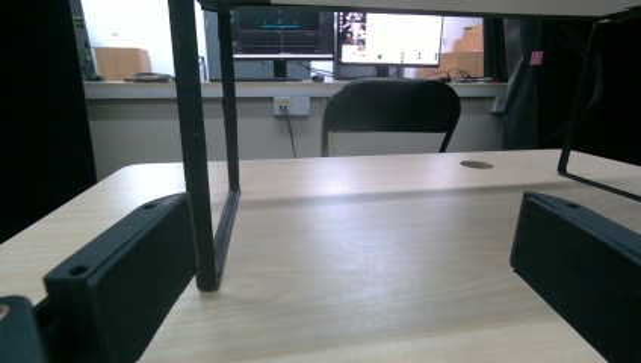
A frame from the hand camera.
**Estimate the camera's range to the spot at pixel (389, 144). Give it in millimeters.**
1663 millimeters

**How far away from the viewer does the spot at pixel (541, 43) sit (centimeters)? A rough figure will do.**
132 centimeters

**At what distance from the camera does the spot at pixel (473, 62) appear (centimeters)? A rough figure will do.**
210 centimeters

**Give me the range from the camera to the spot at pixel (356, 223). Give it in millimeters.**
335 millimeters

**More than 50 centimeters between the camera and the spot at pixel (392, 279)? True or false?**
False

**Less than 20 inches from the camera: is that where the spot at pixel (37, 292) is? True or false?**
True

